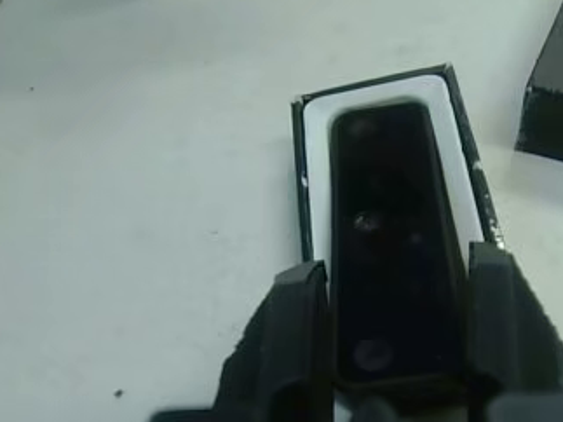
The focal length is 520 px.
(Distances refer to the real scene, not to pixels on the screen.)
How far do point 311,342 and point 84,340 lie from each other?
3.91 inches

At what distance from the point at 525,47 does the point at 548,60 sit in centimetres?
4.3

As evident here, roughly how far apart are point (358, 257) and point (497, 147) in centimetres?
7.0

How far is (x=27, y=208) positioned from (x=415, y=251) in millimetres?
141

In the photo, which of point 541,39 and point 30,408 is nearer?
point 30,408

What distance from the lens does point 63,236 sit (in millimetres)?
186

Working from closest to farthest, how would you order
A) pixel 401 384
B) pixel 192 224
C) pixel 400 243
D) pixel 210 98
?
1. pixel 401 384
2. pixel 400 243
3. pixel 192 224
4. pixel 210 98

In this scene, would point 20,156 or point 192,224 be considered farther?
point 20,156

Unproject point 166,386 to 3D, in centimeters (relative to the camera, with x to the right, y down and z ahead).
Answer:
(-3.2, 4.9, 14.7)

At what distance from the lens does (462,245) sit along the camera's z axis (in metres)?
0.115

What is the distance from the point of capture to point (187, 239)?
0.171 meters

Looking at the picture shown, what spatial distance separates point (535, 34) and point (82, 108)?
0.166 meters

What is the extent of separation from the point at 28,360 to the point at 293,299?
10.4cm

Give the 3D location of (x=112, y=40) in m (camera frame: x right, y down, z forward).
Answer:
(-0.065, -0.066, 0.234)

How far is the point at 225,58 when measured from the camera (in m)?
0.212

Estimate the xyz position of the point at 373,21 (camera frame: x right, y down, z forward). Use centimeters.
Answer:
(3.5, -7.0, 20.2)

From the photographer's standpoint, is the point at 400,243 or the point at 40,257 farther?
the point at 40,257

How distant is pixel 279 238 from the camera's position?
0.162 meters

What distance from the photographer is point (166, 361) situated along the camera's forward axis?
0.151 meters

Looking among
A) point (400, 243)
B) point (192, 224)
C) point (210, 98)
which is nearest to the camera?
point (400, 243)

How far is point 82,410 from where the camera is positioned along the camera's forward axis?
0.150m

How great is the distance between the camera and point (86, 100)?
8.64 inches

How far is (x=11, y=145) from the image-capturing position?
0.709 ft
